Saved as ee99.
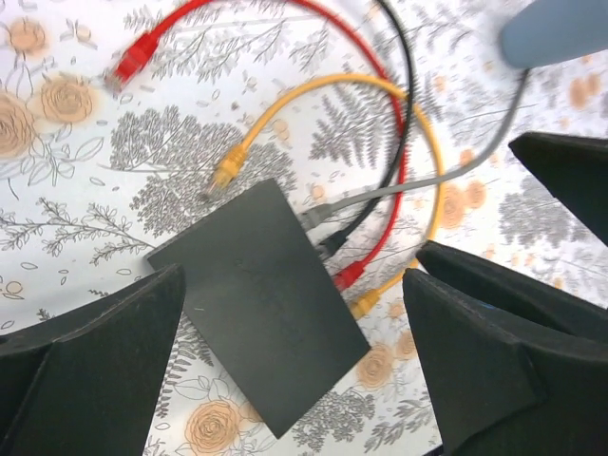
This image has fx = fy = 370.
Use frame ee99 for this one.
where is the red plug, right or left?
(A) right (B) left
B
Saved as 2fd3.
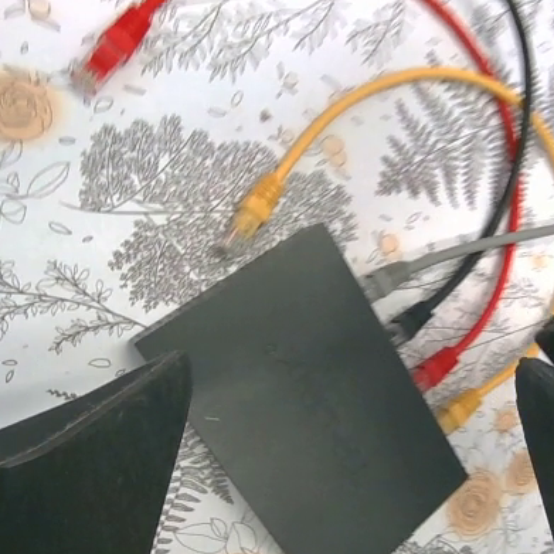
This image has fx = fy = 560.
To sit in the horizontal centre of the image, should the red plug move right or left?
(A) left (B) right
B
